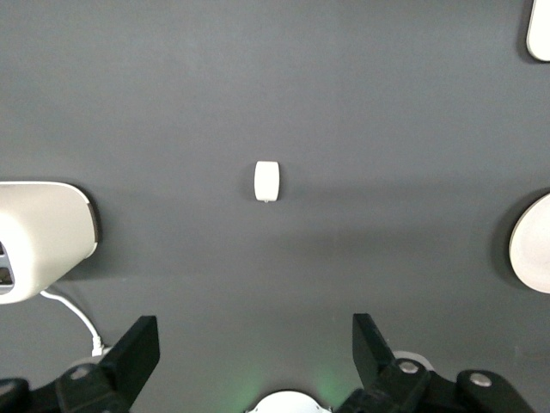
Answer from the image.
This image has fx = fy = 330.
Input: Would you mind estimating how wide the bun is? Give it in cm.
Output: About 4.0 cm.
Input: How much length does the bun have? Give it in cm.
Output: About 6.5 cm.
Input: How far into the scene is the bun, counting from the camera? Give it in cm.
Output: About 51.2 cm.
